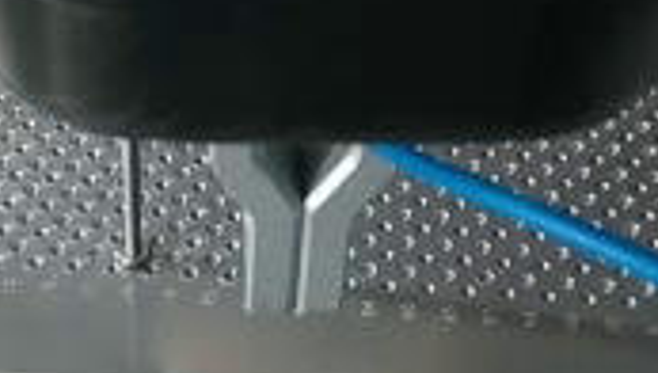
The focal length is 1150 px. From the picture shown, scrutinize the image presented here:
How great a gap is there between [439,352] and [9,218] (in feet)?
0.758

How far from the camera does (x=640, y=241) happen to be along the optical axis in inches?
24.79

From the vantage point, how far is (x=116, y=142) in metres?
0.641

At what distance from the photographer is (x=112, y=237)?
0.593m

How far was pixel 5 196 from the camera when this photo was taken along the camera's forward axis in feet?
1.986

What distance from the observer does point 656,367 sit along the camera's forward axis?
57.4 centimetres

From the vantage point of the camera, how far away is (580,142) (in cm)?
67.9

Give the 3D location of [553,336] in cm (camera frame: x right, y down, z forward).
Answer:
(10.9, 7.4, 58.0)

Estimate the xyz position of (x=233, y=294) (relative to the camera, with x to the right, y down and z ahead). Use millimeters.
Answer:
(-47, 54, 576)

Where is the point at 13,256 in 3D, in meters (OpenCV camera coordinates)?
(-0.161, 0.036, 0.577)

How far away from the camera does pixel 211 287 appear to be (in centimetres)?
57.7

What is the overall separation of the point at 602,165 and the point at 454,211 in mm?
95

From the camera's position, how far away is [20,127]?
2.104 ft

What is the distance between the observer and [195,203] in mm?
615
